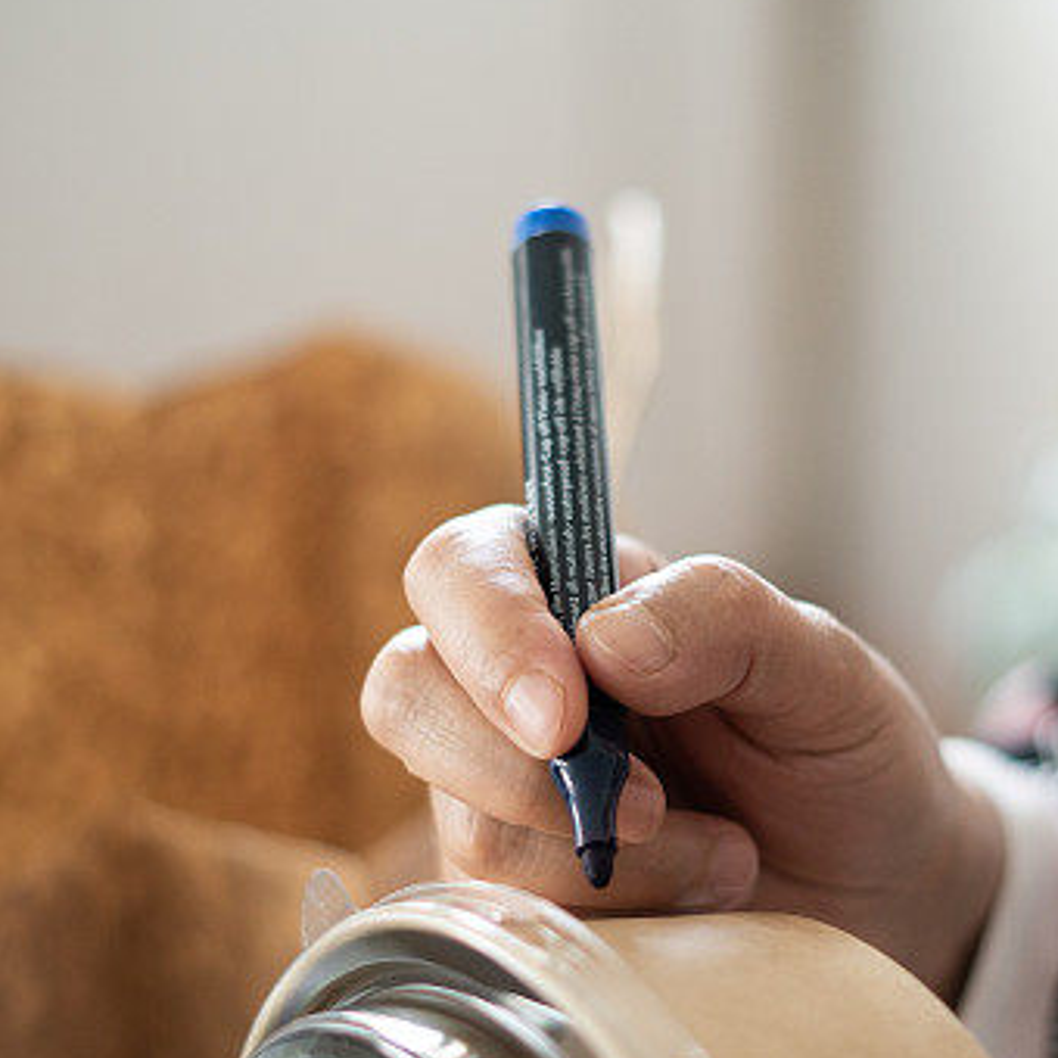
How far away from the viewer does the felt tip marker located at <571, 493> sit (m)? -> About 0.384 m from the camera.
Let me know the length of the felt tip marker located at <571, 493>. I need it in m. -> I'd guess 0.116 m.
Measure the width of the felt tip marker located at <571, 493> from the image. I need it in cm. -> It measures about 1.3 cm.
